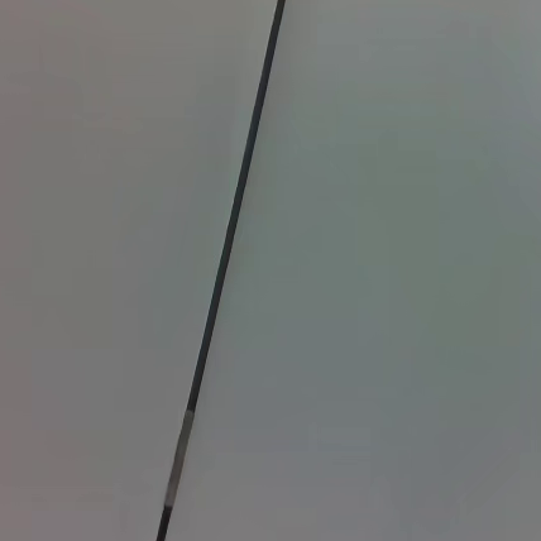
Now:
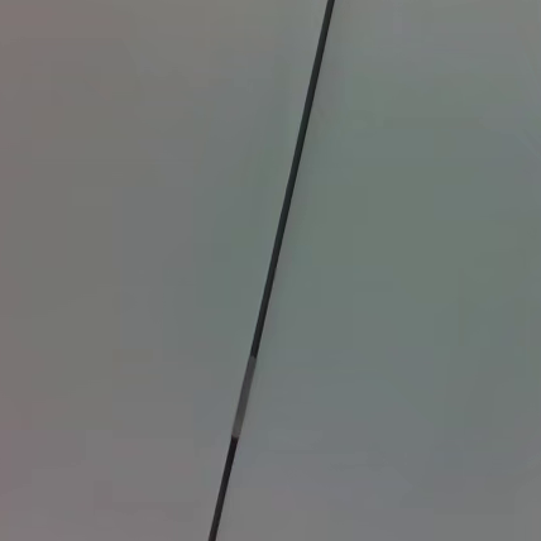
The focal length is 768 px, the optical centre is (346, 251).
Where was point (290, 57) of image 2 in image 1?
[231, 78]
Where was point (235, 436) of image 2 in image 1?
[169, 505]
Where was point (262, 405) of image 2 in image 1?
[198, 464]
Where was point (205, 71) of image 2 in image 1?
[136, 92]
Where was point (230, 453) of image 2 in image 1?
[162, 520]
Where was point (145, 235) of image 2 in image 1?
[66, 274]
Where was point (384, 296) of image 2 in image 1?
[336, 340]
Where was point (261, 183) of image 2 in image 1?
[198, 216]
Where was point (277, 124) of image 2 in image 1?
[217, 151]
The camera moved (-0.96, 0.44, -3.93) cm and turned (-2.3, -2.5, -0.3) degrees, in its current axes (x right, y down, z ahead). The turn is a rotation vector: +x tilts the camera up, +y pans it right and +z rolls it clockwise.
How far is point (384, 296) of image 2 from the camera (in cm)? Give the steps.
Match in image 1: (336, 340)
Lens distortion: small
Without the rotation = (336, 340) rotated by (2.3, 2.5, 0.3) degrees = (369, 309)
Parallax in x = 369 − 384 = -15 px
Pixels from centre = 369 − 346 = 23 px
Depth = (focal length × move right − pixels from centre × move ahead) / parallax = (768 × (-0.96) − 23 × (-3.93)) / (-15) = (-737.28 − (-90.39)) / (-15) = -646.89 / (-15) = 43.1 cm
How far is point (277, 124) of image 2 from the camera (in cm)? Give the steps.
Match in image 1: (217, 151)
Lens distortion: small
Without the rotation = (217, 151) rotated by (2.3, 2.5, 0.3) degrees = (251, 120)
Parallax in x = 251 − 277 = -26 px
Pixels from centre = 251 − 346 = -95 px
Depth = (focal length × move right − pixels from centre × move ahead) / parallax = (768 × (-0.96) − (-95) × (-3.93)) / (-26) = (-737.28 − 373.35) / (-26) = -1110.63 / (-26) = 42.7 cm
